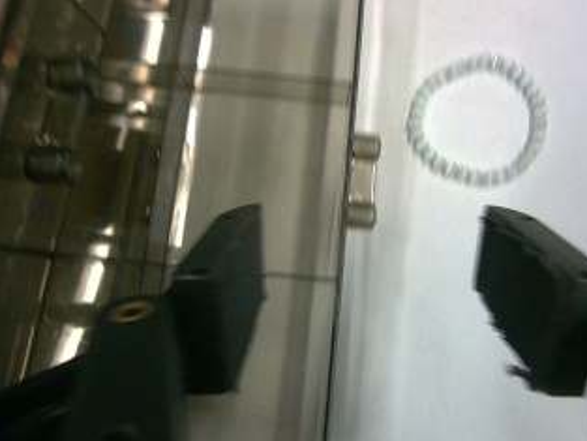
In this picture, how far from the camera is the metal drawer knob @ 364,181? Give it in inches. About 5.6 in.
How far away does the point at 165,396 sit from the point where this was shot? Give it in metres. About 0.053 m.
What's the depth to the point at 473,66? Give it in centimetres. About 19.1 cm.
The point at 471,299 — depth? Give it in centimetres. About 17.3 cm.
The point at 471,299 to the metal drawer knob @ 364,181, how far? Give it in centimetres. About 7.9 cm.
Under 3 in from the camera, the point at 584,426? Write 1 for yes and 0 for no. 0
